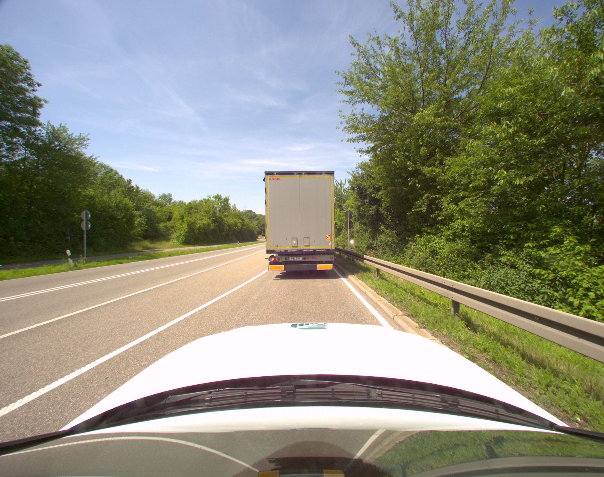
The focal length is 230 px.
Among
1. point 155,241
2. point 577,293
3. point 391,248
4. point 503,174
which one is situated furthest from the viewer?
point 155,241

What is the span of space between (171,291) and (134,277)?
14.2ft

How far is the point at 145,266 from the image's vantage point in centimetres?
1333

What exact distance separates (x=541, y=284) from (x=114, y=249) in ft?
108

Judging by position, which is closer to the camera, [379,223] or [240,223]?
[379,223]

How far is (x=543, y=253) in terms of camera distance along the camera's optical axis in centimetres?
478

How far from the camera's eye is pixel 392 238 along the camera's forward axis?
1390 cm

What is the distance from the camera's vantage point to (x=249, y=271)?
10391 mm

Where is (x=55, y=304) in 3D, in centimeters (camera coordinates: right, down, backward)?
(-604, 160, -544)

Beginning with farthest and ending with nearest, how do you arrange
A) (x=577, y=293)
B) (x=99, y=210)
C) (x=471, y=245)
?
(x=99, y=210) > (x=471, y=245) > (x=577, y=293)

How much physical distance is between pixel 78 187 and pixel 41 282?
15.1m

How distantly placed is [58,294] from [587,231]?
13.2m

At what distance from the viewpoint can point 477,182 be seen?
5.34 metres

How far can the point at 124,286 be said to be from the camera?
24.3ft

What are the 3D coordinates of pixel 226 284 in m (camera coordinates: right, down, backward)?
(-2.66, 1.56, -7.59)

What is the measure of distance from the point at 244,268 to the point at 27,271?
11.4m

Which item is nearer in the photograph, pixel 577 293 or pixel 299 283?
pixel 577 293

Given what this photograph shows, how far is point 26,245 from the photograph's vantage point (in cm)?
1675

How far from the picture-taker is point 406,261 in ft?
32.3

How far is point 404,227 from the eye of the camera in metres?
13.0

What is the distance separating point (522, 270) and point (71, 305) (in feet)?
33.4

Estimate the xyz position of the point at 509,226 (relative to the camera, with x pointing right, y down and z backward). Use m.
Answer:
(4.95, -0.25, -5.52)

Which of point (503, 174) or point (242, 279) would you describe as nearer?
point (503, 174)
